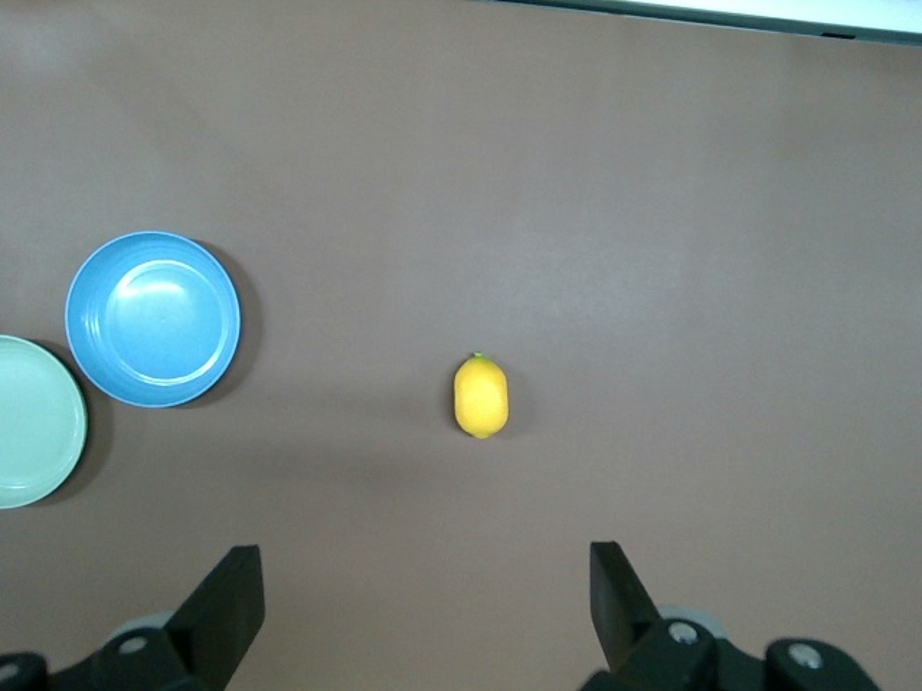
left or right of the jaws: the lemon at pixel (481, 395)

The answer is right.

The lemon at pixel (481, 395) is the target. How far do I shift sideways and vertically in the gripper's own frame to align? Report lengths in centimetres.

You'd move 3.3 centimeters right and 3.8 centimeters down.

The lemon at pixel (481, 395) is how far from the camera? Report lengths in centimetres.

It's roughly 58.2 centimeters from the lens.

